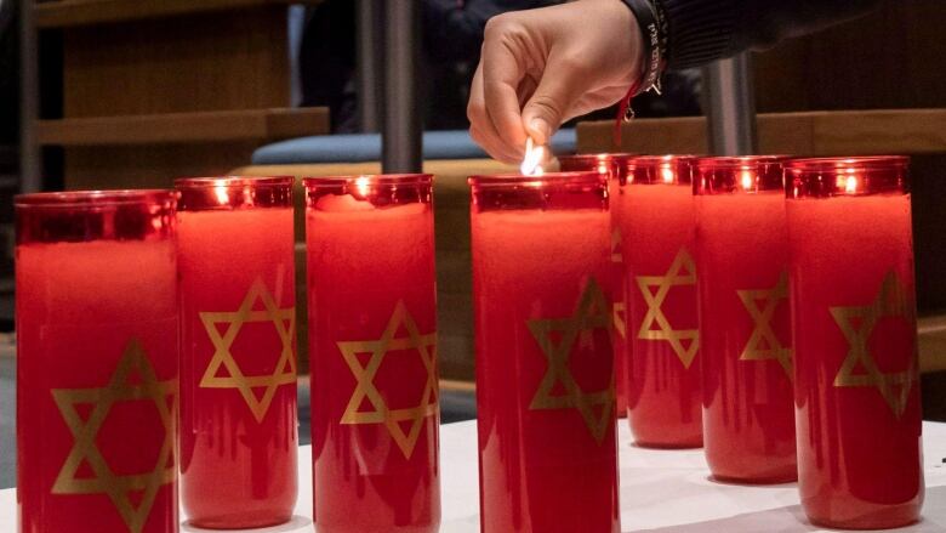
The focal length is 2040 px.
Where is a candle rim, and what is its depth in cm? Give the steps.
Pixel: (93, 198)
Edges: (13, 202), (178, 194)
Span in pixels = √((178 - 13)² + (202 - 194)²) = 165 px
Physical span ≈ 7.2 cm
Depth = focal length · physical span / span in pixels = 2040 · 7.2 / 165 = 89.0 cm
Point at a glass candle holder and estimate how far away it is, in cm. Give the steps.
Pixel: (745, 318)
Edges: (738, 158), (752, 481)
Span in pixels = √((752 - 738)² + (481 - 158)²) = 323 px
Physical span ≈ 17.8 cm
Depth = focal length · physical span / span in pixels = 2040 · 17.8 / 323 = 112.4 cm
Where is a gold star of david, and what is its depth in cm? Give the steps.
Pixel: (560, 356)
Edges: (588, 281), (598, 443)
Span in pixels = √((598 - 588)² + (443 - 281)²) = 162 px
Physical span ≈ 7.7 cm
Depth = focal length · physical span / span in pixels = 2040 · 7.7 / 162 = 97.0 cm
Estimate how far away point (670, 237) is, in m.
1.217
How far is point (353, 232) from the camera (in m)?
0.992
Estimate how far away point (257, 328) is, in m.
1.047
